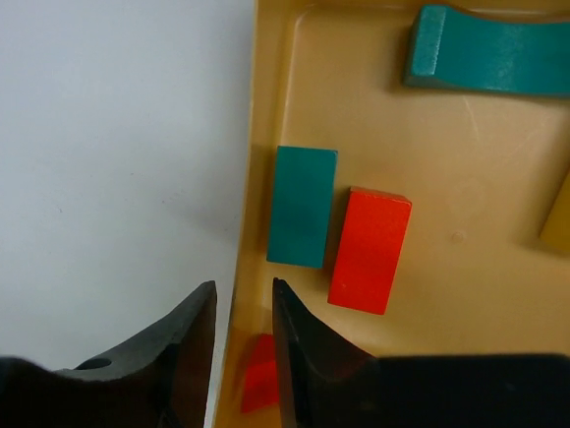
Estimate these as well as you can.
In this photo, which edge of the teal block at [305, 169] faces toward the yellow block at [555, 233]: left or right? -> right
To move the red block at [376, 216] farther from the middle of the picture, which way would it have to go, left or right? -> right
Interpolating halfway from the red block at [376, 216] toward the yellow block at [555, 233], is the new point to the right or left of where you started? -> right
